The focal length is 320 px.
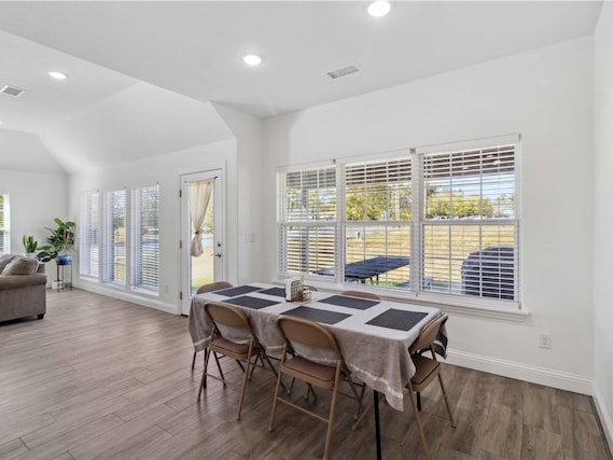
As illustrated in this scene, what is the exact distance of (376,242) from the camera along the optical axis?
377 cm

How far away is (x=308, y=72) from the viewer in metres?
3.22

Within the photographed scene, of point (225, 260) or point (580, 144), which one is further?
point (225, 260)

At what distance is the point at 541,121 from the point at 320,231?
8.25 feet

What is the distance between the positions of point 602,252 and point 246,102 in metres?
3.78

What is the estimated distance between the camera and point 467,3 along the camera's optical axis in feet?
7.32

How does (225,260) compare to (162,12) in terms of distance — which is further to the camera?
(225,260)

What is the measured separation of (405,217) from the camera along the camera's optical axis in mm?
3562

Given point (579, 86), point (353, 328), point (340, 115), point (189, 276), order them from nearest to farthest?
point (353, 328) < point (579, 86) < point (340, 115) < point (189, 276)

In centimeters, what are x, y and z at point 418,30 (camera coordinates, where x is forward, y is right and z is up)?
(253, 87, 155)

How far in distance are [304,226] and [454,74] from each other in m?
2.40

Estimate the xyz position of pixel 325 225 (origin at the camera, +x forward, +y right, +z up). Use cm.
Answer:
(418, 25, 6)

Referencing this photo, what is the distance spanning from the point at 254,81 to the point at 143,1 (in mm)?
1420

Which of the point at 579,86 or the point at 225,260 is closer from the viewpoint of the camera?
the point at 579,86

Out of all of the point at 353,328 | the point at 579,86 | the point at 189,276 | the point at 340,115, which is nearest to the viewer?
the point at 353,328

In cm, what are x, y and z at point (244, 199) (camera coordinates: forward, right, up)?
(447, -87, 42)

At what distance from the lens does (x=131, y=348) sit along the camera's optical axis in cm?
374

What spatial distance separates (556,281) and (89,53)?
14.5 ft

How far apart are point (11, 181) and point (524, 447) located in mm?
9311

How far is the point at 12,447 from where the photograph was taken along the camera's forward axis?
206cm

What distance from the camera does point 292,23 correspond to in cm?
239

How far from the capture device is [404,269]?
3.57 m

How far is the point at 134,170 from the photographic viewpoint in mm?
5911
